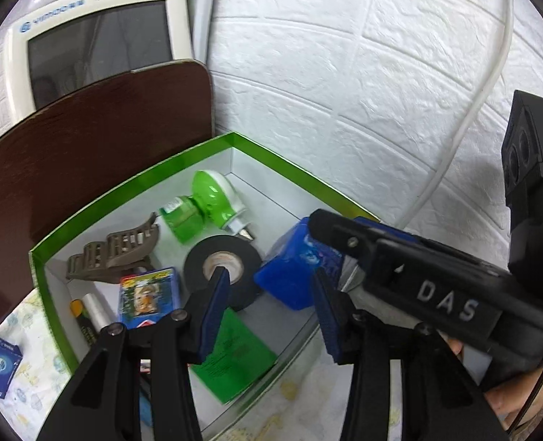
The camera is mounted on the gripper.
am i right that pixel [245, 193] is further from camera than pixel [433, 137]
Write 1 for yes and 0 for no. 1
Work out how far pixel [143, 234] is from the camera's viewpoint. In centimetres, please. 16.8cm
How far away from the viewer does pixel [222, 115] sit (centimetres)? 26.4cm
I need to know: is pixel [358, 40] over 8.2cm from the camera? Write 1 for yes and 0 for no. 1
Distance, pixel [143, 234] to pixel [433, 137] (centimetres)? 25.2cm
